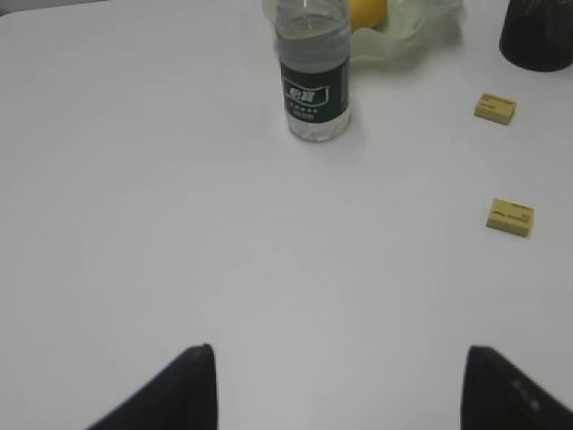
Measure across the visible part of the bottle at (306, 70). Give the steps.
Physical size ~ 5.5 cm
Edges: (281, 70), (348, 70)
Size in pixels = 348 - 281 = 67 px
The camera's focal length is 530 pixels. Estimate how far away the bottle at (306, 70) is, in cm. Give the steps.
Depth = focal length * physical size / size in pixels = 530 * 5.5 / 67 = 43.5 cm
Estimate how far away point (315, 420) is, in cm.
33.6
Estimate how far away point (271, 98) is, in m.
0.52
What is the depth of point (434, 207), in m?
0.43
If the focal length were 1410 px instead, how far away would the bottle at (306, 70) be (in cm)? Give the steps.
Depth = focal length * physical size / size in pixels = 1410 * 5.5 / 67 = 115.7 cm
